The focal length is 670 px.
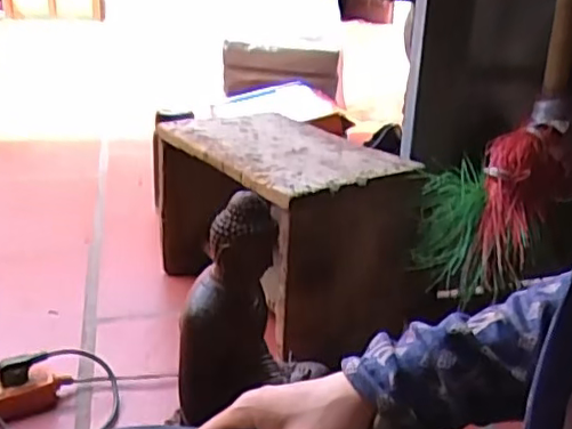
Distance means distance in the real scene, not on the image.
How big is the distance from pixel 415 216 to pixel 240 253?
1.437 ft

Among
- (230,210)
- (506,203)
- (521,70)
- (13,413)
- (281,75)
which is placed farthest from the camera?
(281,75)

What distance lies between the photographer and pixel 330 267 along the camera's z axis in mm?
913

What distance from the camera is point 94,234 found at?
1.295m

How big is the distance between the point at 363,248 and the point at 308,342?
0.155 m

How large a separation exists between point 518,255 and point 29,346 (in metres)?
0.746

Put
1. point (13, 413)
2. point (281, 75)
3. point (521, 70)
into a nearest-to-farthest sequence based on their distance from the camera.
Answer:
point (13, 413)
point (521, 70)
point (281, 75)

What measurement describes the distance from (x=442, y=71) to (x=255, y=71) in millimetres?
639

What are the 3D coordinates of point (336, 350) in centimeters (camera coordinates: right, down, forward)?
(7.3, 19.7, 96.9)

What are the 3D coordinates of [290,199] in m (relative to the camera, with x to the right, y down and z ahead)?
(0.006, -0.019, 0.825)

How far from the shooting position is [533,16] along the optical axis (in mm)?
1114

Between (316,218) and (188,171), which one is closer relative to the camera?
(316,218)

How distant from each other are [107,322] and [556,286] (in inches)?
30.95

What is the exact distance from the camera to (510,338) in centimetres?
42.1

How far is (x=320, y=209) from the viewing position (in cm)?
85.6

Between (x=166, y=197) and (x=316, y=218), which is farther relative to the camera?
(x=166, y=197)

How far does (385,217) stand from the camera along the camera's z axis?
0.920 m

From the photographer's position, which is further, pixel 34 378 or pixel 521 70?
pixel 521 70

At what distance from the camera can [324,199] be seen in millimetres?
857

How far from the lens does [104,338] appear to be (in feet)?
3.281

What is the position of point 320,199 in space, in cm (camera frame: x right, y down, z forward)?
(4.4, -1.9, 85.2)

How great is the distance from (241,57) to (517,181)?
31.61 inches

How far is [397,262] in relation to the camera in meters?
0.959
